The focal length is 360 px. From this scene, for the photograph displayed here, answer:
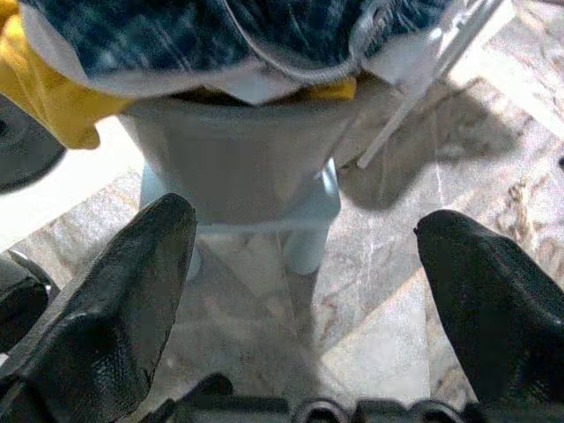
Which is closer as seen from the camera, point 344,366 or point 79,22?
point 79,22

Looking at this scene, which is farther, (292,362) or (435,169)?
(435,169)

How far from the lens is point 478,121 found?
1012mm

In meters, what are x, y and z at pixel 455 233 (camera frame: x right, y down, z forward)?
(0.041, 0.006, 0.084)

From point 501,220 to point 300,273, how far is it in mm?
545

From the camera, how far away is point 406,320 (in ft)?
2.535

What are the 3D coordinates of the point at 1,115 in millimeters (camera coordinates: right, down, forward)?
(-645, -214, 815)

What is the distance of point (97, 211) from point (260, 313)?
1.391ft

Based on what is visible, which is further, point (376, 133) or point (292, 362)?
point (376, 133)

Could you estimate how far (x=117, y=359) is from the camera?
62 mm

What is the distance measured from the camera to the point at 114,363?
0.062 m

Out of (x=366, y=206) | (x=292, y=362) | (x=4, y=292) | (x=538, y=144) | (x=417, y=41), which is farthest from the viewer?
(x=538, y=144)

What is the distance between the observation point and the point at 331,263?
80.2cm

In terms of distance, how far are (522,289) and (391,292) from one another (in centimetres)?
77.4

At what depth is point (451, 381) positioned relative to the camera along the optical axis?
738 mm

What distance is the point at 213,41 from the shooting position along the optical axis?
18.4 cm

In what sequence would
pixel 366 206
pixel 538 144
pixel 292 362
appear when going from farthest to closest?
pixel 538 144
pixel 366 206
pixel 292 362

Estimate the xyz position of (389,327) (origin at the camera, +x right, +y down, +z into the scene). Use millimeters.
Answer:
(231, 255, 763)

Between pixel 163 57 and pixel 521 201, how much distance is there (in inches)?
40.12

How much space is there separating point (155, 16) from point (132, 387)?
170mm

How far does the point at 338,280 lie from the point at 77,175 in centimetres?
63.8

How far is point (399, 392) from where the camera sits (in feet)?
2.350

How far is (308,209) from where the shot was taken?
53.1 centimetres
